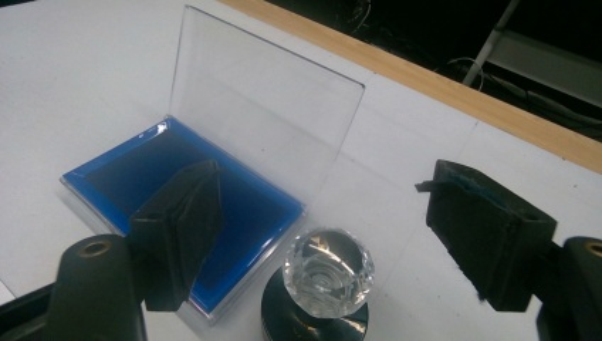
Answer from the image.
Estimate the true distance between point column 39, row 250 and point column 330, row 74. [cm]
Roughly 19.5 cm

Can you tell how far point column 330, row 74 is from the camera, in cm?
Roughly 17.2 cm

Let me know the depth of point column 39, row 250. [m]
Roughly 0.177 m

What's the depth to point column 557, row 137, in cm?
Roughly 34.0 cm

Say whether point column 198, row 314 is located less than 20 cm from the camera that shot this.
Yes

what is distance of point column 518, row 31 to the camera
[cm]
Roughly 130.9 cm

